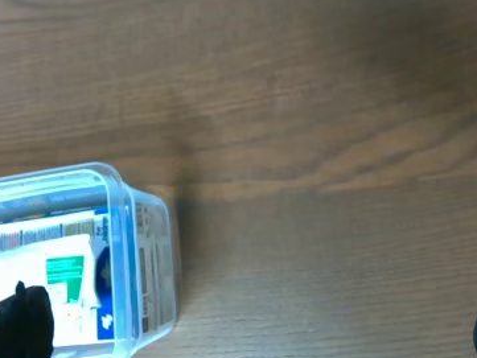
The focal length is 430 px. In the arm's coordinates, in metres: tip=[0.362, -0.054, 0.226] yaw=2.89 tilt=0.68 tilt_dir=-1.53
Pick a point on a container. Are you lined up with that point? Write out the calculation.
Container: pixel (57, 229)
Going straight down, the gripper lands at: (336, 280)
Error right in the image ≈ -0.199 m
Error up in the image ≈ 0.035 m
Image right, in the arm's axes = (cos(yaw), sin(yaw)) = (cos(2.89), sin(2.89)) = (-0.969, 0.249)
Image up, in the arm's axes = (-sin(yaw), cos(yaw)) = (-0.249, -0.969)
Move = error right × image right + error up × image up = -0.199 × (-0.969, 0.249) + 0.035 × (-0.249, -0.969) = (0.184, -0.083) m
Goal = tip + move = (0.362, -0.054) + (0.184, -0.083) = (0.546, -0.137) m
Length of the move = √(0.184² + (-0.083)²) = 0.202 m
Lined up (within 0.02 m)? 0.202 ≥ 0.02, so no
